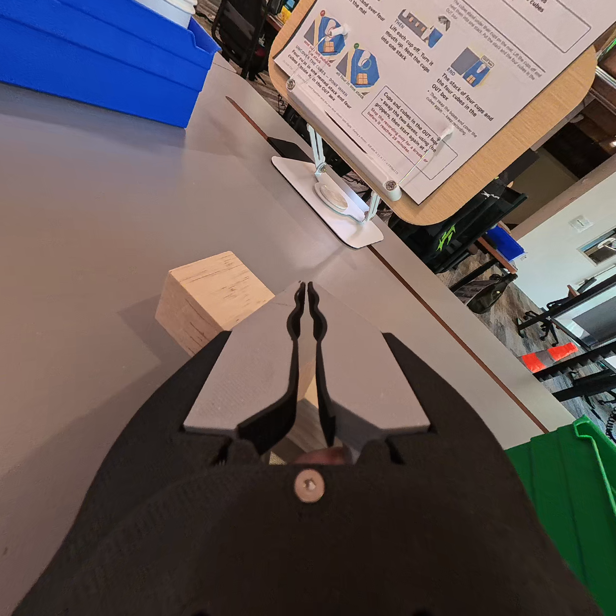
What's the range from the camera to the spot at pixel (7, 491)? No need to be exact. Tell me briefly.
Around 11 centimetres.
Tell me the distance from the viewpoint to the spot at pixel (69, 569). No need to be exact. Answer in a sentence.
Its depth is about 4 centimetres.
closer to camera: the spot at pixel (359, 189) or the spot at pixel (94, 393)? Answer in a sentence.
The spot at pixel (94, 393) is nearer.
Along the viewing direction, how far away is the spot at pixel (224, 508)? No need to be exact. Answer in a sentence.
That's 5 centimetres.
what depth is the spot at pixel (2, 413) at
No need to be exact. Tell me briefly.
12 centimetres or so.
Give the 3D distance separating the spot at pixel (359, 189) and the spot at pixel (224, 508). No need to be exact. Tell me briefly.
About 335 centimetres, straight-line.
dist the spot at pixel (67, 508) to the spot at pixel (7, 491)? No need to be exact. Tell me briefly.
Approximately 2 centimetres.
